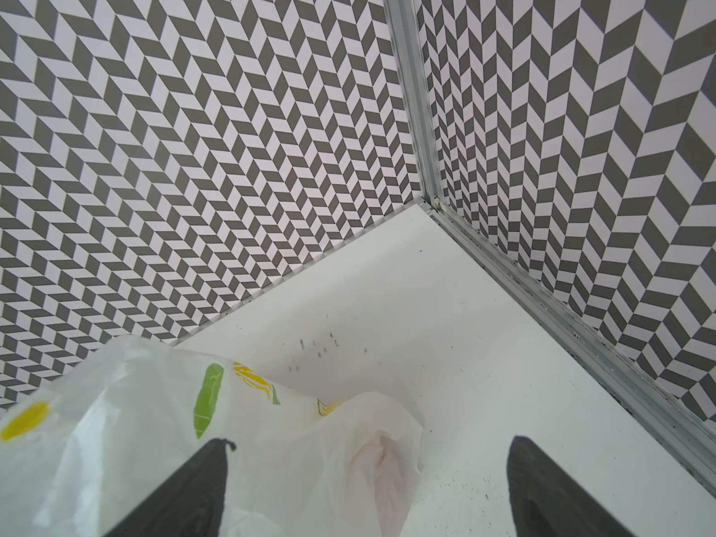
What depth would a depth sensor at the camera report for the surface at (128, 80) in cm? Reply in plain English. 38.2 cm from the camera.
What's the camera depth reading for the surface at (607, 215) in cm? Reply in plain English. The camera is 29.0 cm from the surface at (607, 215).
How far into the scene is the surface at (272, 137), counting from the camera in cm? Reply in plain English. Close to 47.6 cm.
